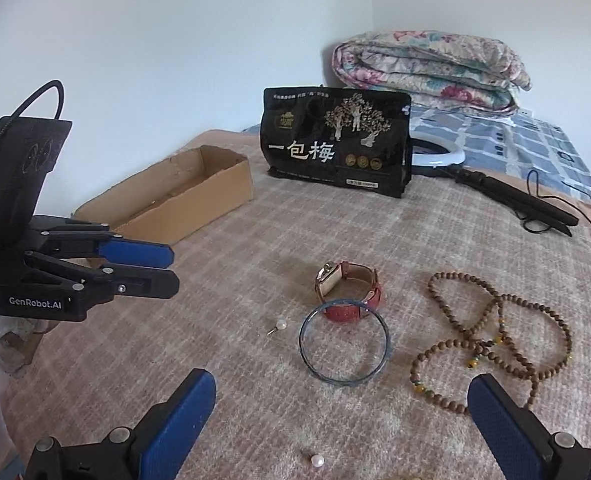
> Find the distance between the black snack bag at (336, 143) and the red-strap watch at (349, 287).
Around 9.4 inches.
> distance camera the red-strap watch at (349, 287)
Around 11.0 inches.
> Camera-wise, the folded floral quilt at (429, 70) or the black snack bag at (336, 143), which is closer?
The black snack bag.
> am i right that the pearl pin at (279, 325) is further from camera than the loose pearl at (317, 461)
Yes.
